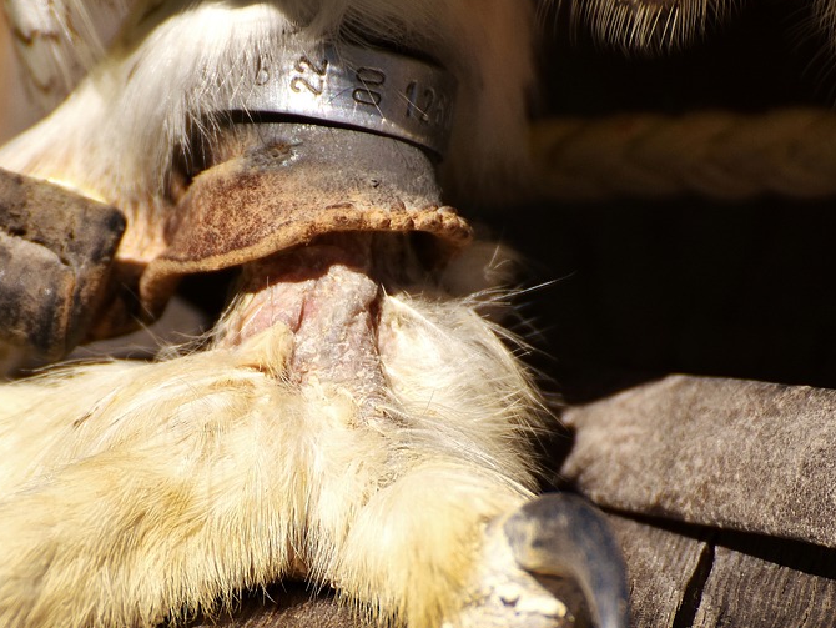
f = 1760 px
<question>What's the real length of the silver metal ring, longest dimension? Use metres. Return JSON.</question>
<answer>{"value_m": 0.023}</answer>
